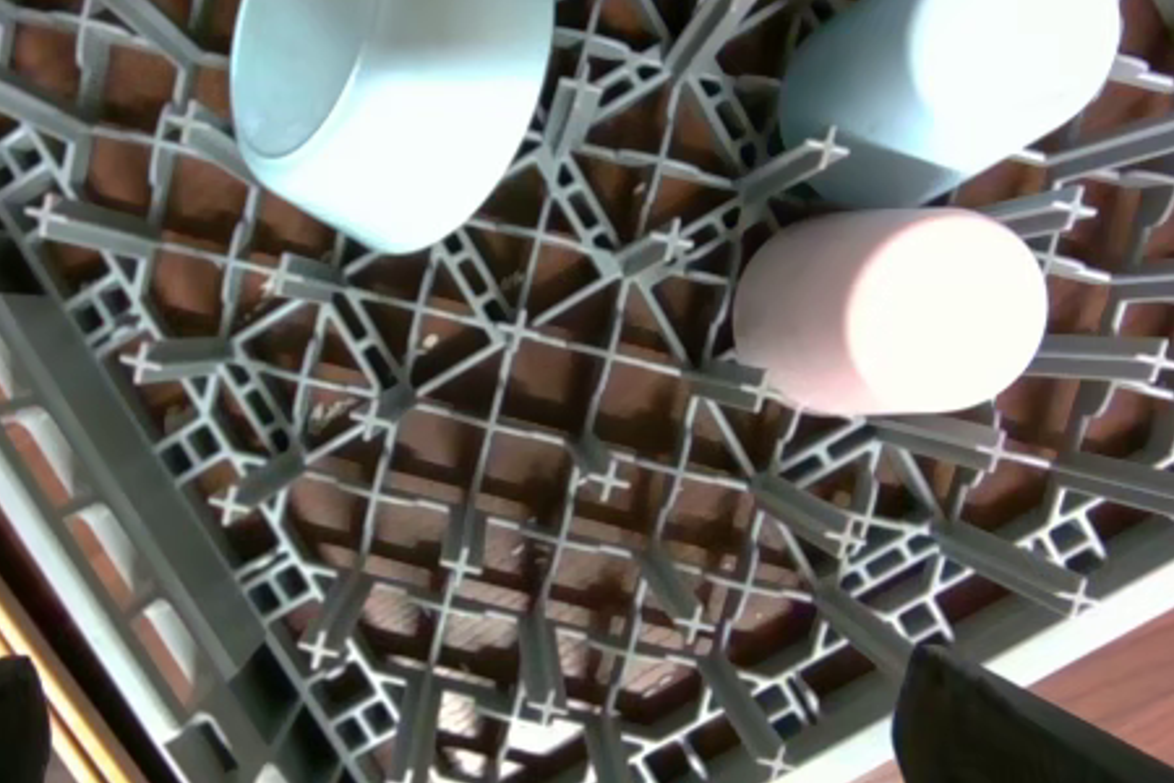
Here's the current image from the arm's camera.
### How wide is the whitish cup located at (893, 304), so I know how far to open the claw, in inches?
2.4 inches

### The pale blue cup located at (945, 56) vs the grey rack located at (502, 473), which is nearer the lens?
The pale blue cup

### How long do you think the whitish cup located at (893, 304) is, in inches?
3.9 inches

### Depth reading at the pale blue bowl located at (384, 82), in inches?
9.0 inches

